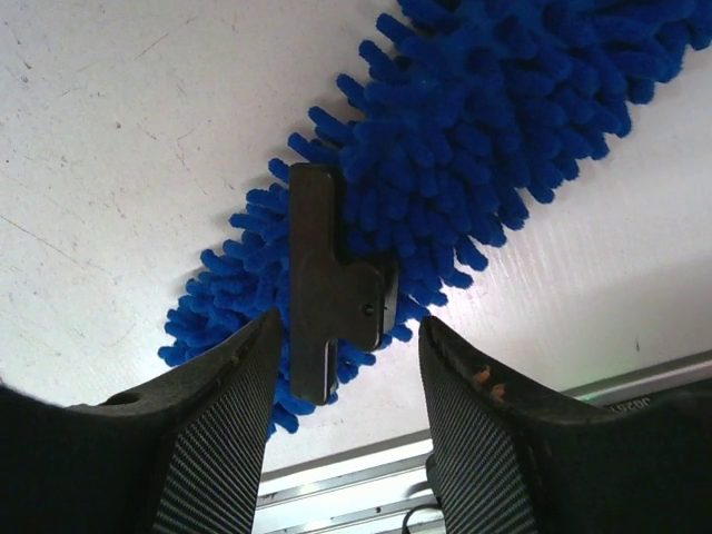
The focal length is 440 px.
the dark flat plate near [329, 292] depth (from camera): 0.17 m.
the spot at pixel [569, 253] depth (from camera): 0.20 m.
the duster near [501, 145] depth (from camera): 0.15 m.
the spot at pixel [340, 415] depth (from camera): 0.25 m.
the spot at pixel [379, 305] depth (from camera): 0.16 m.
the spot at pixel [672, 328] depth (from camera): 0.21 m.
